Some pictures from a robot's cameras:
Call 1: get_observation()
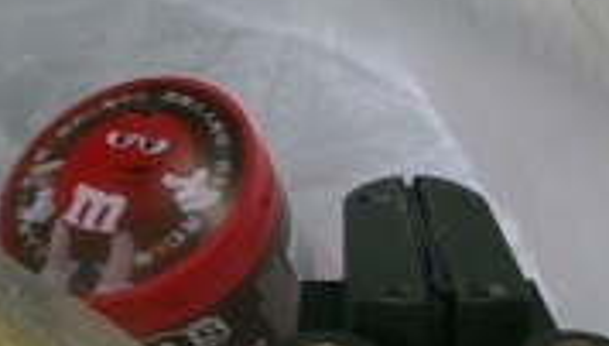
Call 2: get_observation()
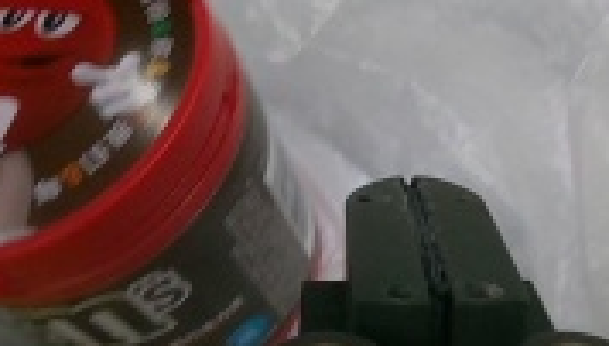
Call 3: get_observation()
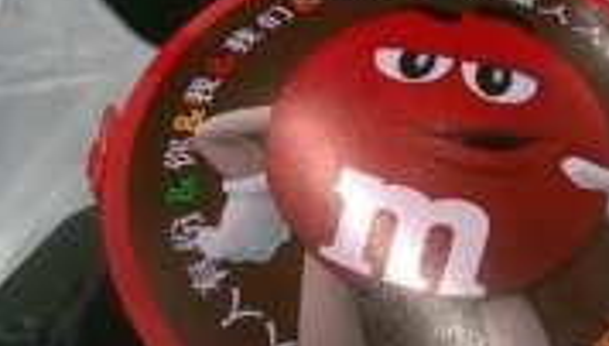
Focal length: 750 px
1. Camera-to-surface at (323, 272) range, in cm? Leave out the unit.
7.0
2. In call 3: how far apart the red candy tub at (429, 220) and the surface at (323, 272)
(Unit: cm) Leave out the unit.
1.2
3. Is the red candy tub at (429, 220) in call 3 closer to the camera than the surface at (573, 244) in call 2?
yes
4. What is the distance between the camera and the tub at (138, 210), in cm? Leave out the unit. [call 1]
16.6
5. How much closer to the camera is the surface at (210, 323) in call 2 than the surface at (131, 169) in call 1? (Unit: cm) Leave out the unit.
3.5
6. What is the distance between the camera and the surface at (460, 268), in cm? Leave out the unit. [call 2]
8.1
